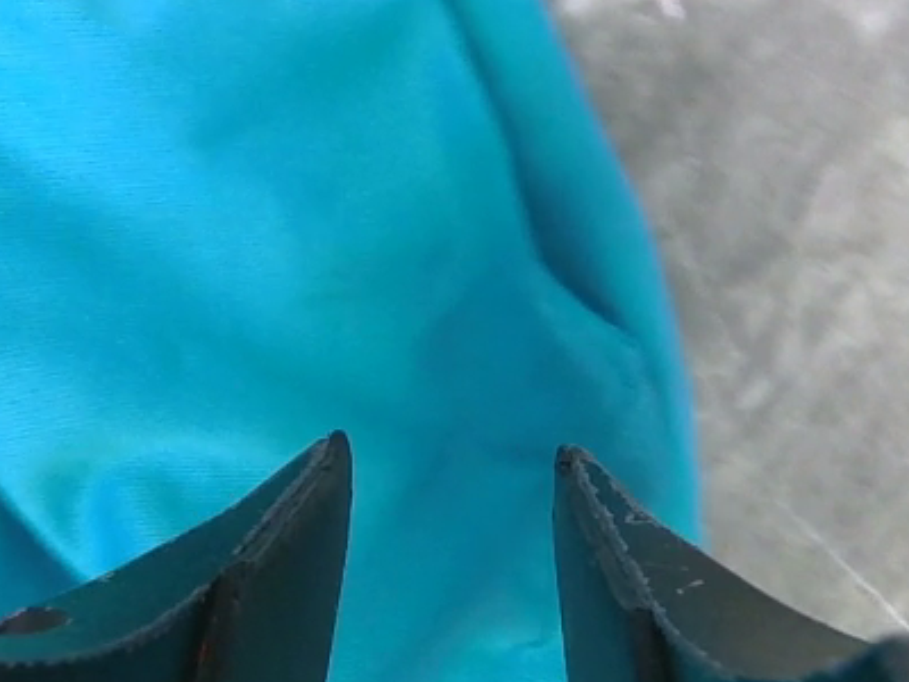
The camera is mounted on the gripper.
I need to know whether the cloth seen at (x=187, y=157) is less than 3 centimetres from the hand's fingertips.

No.

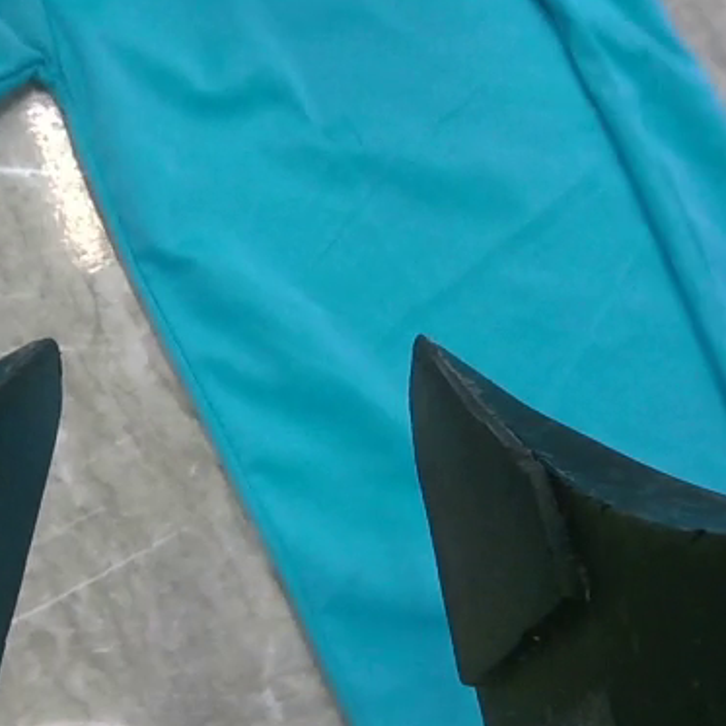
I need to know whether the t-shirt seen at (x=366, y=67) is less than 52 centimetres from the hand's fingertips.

Yes.

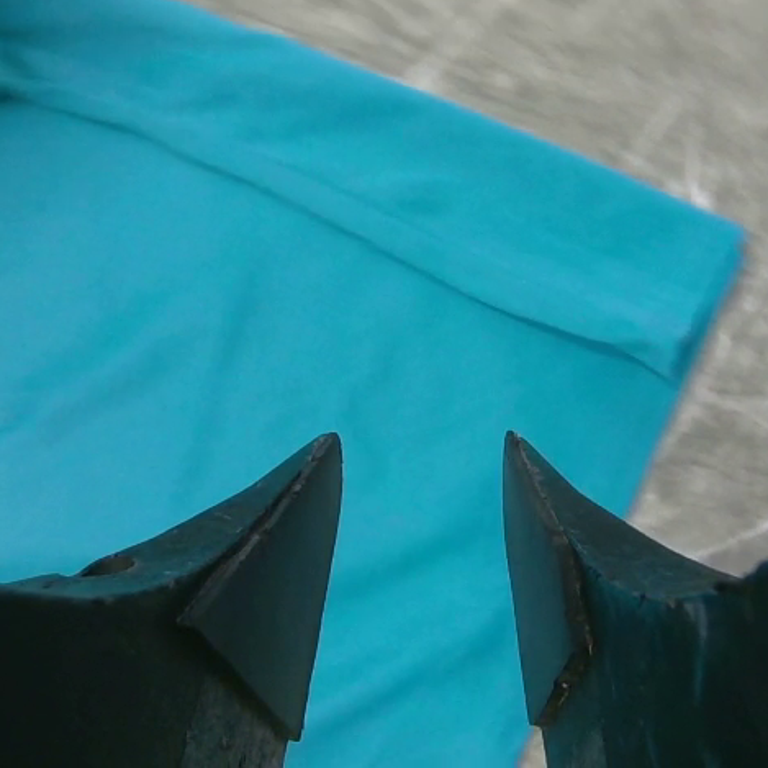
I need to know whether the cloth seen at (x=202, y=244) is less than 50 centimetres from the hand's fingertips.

Yes.

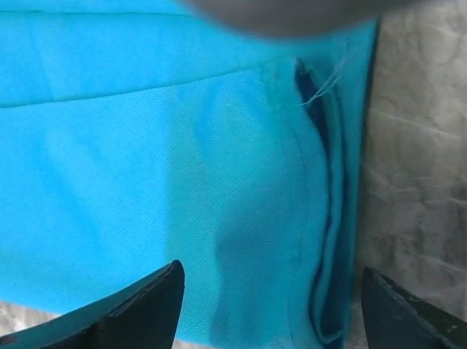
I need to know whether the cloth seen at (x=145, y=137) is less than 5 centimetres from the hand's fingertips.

No.

